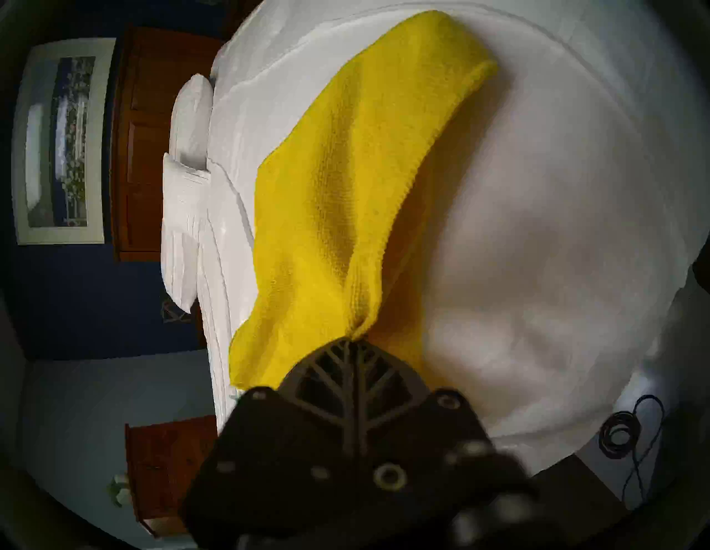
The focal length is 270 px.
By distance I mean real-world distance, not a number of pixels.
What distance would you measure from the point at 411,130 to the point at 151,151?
216.2cm

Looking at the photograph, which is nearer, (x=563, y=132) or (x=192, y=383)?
(x=563, y=132)

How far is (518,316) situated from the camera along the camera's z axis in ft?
0.365

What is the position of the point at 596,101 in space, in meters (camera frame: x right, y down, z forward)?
(0.101, -0.069, 0.086)

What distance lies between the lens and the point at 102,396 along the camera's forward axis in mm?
1873

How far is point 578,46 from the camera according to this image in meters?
0.080

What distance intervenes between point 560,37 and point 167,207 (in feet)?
4.764

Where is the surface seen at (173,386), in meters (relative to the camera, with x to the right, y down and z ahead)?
(-1.598, 1.062, 2.211)

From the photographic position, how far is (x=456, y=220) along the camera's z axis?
0.376 feet

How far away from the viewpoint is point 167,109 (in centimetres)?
153.2

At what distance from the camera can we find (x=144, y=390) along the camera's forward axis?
6.824 ft

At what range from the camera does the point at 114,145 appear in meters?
1.461

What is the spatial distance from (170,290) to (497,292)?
5.779 feet

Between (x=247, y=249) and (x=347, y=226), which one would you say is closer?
(x=347, y=226)

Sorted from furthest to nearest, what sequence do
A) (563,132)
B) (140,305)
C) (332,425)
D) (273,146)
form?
(140,305)
(273,146)
(563,132)
(332,425)

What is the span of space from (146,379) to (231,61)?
2.636m

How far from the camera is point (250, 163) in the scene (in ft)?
1.264
